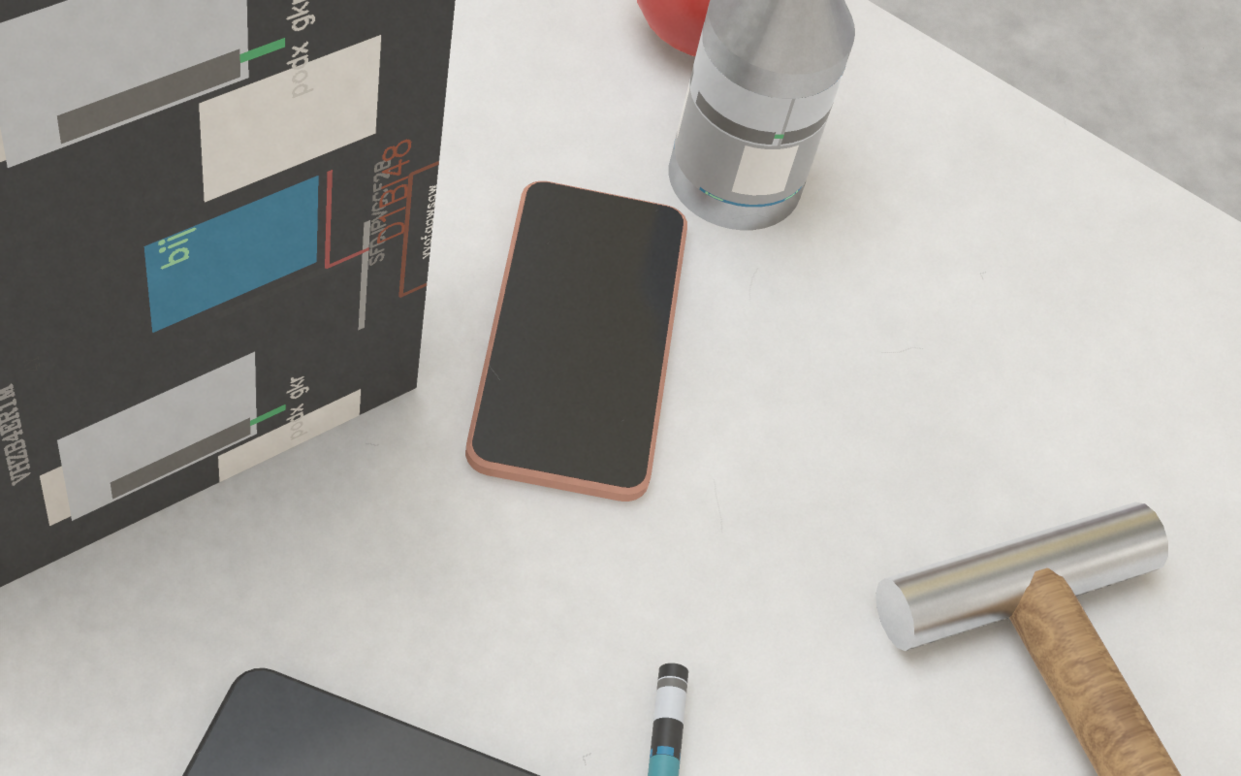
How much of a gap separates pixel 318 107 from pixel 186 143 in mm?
43

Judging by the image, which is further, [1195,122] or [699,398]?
[1195,122]

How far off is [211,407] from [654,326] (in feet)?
0.610

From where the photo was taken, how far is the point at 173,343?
585 mm

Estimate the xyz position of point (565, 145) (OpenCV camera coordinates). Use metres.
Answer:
(-0.023, -0.104, 0.788)

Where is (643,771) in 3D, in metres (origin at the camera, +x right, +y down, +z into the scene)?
(0.008, 0.131, 0.627)

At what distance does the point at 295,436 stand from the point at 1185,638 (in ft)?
1.116

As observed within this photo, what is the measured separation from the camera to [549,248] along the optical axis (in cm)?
74.2

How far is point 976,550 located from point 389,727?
0.224 metres

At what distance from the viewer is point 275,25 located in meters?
0.503

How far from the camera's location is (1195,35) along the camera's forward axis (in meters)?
2.339

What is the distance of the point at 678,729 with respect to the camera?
2.057ft

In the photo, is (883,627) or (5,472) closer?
(5,472)

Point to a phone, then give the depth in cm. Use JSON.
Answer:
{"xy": [580, 343], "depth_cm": 71.7}

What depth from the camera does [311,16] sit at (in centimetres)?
50.9

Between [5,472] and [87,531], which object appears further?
[87,531]

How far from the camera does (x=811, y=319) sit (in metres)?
0.752

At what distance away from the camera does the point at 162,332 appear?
22.70 inches
